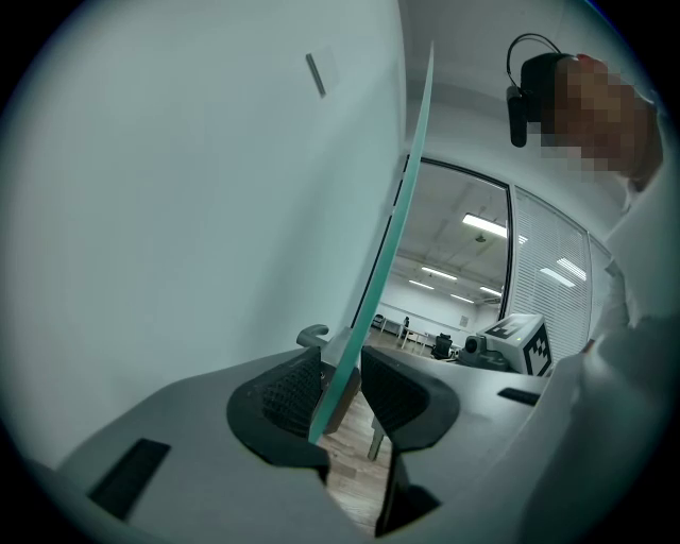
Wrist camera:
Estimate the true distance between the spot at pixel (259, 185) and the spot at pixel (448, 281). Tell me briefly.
Best guess: 20.0 feet.

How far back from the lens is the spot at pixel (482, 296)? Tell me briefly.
I'd say 14.8 feet.

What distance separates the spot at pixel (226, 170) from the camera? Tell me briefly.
0.4 feet, roughly.

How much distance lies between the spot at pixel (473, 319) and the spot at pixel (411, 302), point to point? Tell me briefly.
It's about 7.8 feet.

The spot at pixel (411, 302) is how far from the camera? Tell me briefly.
Close to 16.8 feet.

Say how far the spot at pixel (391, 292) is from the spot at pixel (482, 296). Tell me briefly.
Roughly 11.1 feet in a straight line.

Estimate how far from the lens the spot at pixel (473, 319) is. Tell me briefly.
Close to 14.9 feet.

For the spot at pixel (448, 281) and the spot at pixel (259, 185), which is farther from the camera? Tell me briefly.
The spot at pixel (448, 281) lies farther out.

